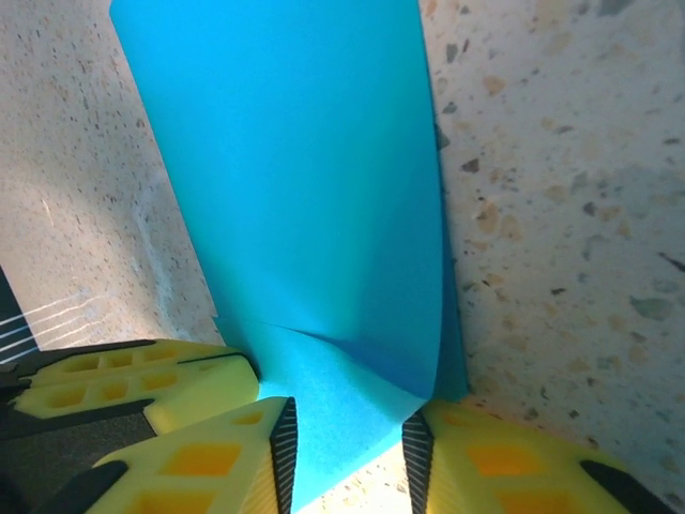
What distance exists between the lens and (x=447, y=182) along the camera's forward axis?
7.1cm

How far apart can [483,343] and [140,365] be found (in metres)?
0.11

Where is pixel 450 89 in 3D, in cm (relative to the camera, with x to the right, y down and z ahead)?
(1.7, -2.7, 6.5)

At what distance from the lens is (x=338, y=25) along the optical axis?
0.242 feet

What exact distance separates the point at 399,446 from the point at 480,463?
0.05 m

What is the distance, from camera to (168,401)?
11.1cm

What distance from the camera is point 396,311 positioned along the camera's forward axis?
0.292 feet

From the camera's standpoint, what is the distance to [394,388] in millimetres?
99

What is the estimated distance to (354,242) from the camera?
0.297 feet

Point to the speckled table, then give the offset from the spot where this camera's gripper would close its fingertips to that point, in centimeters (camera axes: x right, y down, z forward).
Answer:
(557, 161), offset (2.9, -4.9, -3.4)

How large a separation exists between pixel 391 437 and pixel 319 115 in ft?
0.26

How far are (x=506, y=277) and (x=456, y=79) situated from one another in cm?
3.3

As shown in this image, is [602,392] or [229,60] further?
[229,60]

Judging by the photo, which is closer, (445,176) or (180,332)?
(445,176)

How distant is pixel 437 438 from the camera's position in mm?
69

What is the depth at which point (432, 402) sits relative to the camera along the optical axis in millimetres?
84

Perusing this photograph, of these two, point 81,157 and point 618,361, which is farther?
point 81,157

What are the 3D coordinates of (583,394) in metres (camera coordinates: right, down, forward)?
(0.040, 0.022, 0.069)
